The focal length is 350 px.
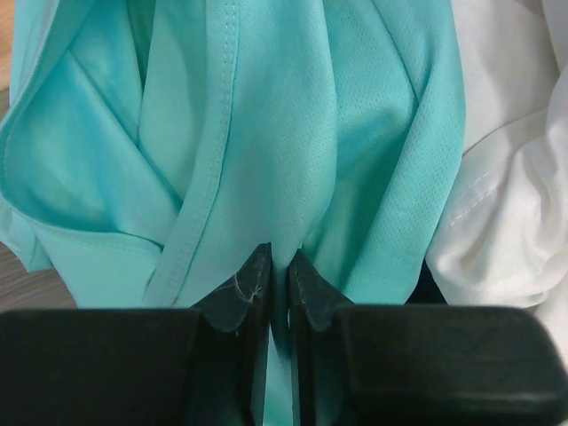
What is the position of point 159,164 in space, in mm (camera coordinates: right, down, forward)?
(-64, -26, 179)

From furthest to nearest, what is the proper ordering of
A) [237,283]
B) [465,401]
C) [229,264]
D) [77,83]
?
[77,83], [229,264], [237,283], [465,401]

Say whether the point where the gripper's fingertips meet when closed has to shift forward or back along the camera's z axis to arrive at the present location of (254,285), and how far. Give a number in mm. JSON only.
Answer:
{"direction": "back", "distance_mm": 51}

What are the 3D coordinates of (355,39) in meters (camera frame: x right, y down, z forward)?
(0.026, -0.063, 0.124)

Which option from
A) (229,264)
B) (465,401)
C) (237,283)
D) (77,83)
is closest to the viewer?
(465,401)

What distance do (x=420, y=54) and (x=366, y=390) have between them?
119 mm

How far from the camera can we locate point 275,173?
0.417ft

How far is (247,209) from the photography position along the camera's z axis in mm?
139

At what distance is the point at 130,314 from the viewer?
0.034 metres

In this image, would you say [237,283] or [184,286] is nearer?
[237,283]

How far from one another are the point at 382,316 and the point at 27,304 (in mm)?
278

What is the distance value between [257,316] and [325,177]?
60 millimetres

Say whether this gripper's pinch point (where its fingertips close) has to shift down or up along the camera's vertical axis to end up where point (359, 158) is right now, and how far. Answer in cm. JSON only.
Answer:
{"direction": "up", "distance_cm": 3.9}

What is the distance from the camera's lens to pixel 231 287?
9.6cm

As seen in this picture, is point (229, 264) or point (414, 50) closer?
point (414, 50)

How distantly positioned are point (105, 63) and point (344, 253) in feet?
0.502

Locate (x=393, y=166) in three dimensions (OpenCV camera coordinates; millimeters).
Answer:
(42, -18, 132)

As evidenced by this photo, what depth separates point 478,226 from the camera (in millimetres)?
124

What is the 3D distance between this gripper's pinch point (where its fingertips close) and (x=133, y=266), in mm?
87

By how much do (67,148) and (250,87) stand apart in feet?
0.380

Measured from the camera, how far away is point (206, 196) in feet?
0.483

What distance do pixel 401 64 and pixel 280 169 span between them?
5.6 cm

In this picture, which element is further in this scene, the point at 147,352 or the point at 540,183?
the point at 540,183

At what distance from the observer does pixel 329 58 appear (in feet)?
0.392

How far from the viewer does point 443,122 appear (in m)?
0.120

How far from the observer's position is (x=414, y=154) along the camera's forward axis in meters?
0.122

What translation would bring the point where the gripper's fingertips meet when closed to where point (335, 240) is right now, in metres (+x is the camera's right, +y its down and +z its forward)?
(0.024, -0.006, -0.004)
